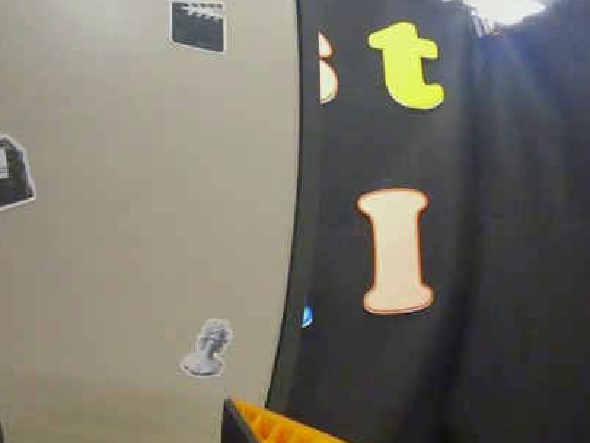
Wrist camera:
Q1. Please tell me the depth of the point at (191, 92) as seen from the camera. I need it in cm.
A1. 25.4 cm.

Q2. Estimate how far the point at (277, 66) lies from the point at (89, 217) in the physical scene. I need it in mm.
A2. 169 mm.

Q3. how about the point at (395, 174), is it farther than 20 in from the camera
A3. Yes.

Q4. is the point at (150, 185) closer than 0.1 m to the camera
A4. No.

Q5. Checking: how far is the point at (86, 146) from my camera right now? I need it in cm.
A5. 21.4 cm.

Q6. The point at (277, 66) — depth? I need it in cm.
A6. 29.8 cm.

